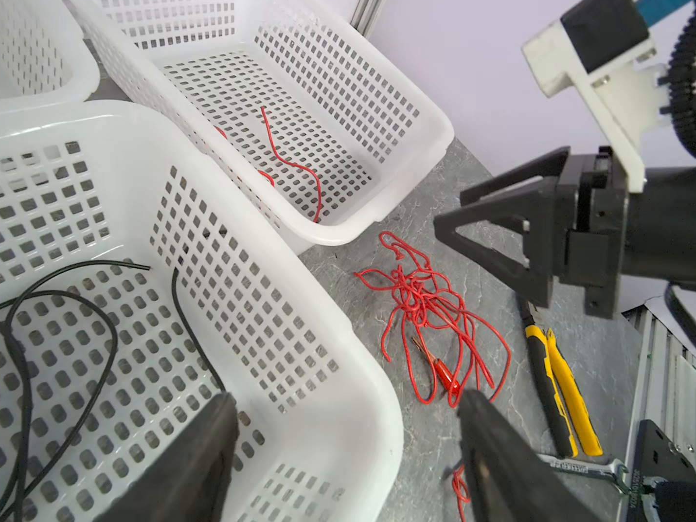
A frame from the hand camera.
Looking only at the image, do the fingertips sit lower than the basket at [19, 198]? Yes.
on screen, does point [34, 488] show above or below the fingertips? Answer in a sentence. In the image, point [34, 488] is below the fingertips.
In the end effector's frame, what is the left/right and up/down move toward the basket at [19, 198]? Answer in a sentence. In its own frame, the gripper should go toward the basket at [19, 198] by 186 mm to the left and 15 mm up.
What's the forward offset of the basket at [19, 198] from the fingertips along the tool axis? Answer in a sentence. Along the gripper's pointing direction, the basket at [19, 198] lies ahead of the fingertips by 119 mm.
